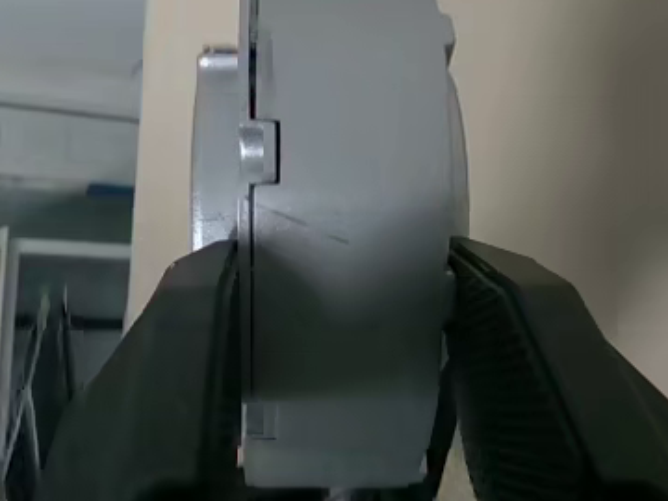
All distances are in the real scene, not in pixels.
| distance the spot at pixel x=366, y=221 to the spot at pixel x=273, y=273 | 12 millimeters |
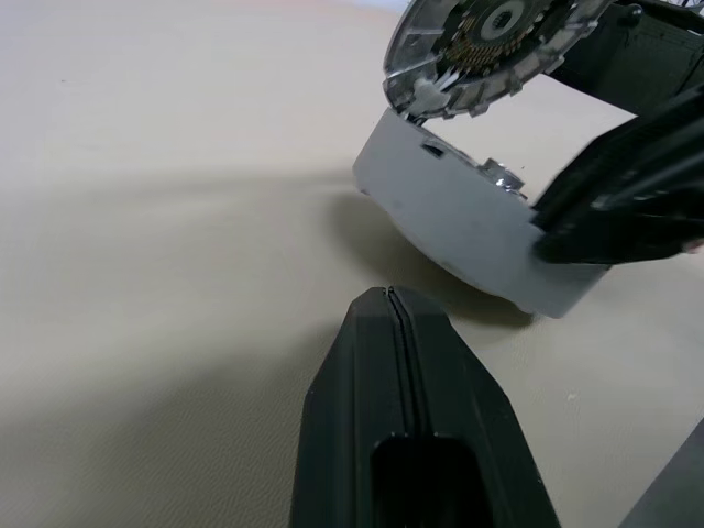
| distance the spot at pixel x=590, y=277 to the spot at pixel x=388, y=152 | 73 millimeters |
